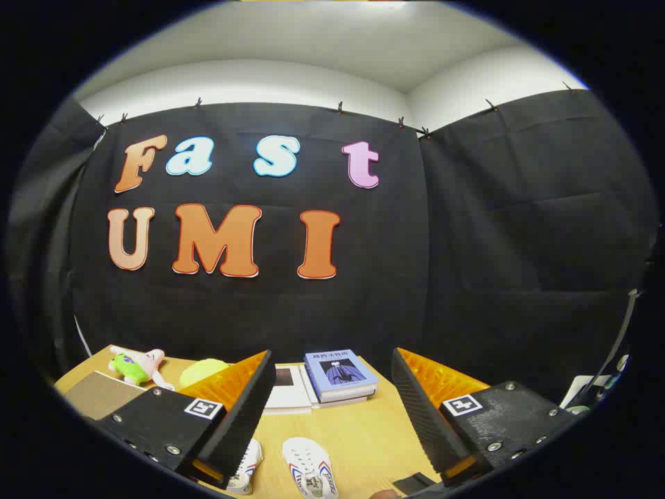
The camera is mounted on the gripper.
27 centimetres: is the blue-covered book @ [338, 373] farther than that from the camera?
Yes
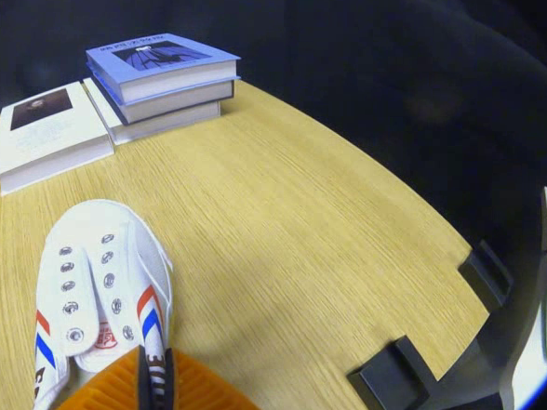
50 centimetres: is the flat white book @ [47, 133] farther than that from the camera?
No
